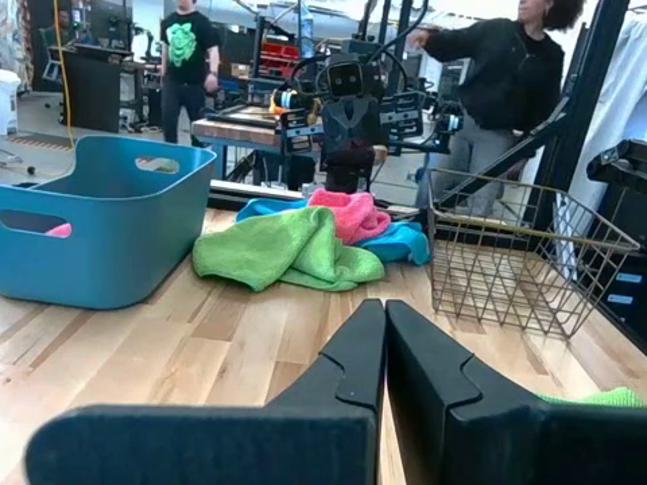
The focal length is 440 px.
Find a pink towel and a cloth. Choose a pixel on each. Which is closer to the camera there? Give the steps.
Pink towel: pixel (361, 221), depth ≈ 62.8 cm
Cloth: pixel (281, 247), depth ≈ 52.0 cm
Depths: 52.0 < 62.8
Answer: cloth
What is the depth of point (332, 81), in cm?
56.7
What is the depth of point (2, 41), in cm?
457.1
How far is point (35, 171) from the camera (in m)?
3.63
